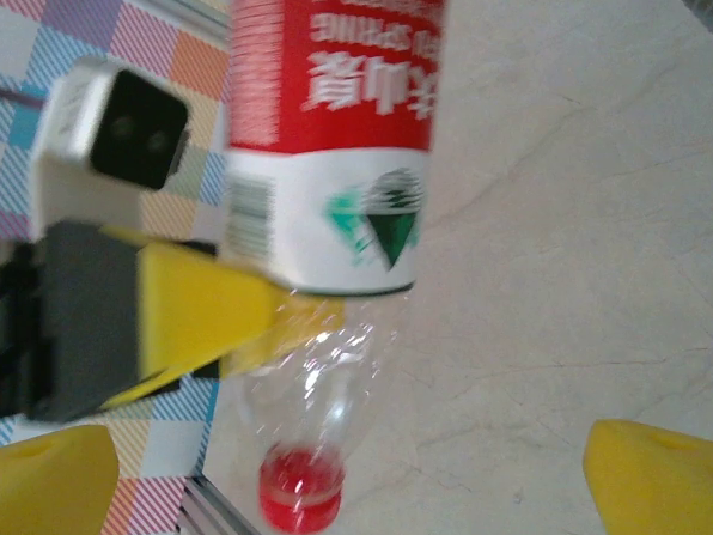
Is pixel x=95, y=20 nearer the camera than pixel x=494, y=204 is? No
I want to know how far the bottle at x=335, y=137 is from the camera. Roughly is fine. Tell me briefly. About 12 cm from the camera.
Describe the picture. A gripper with yellow fingers holds an upside-down clear plastic bottle with a red and white label above a pale marbled floor, beside a colourful checked surface.
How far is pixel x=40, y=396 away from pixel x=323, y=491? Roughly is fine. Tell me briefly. About 10 cm.
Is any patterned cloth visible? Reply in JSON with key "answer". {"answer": "yes"}
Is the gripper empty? No, it's holding a bottle.
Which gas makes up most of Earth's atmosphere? Nitrogen
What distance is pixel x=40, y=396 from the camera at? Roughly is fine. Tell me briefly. It's roughly 14 cm from the lens.
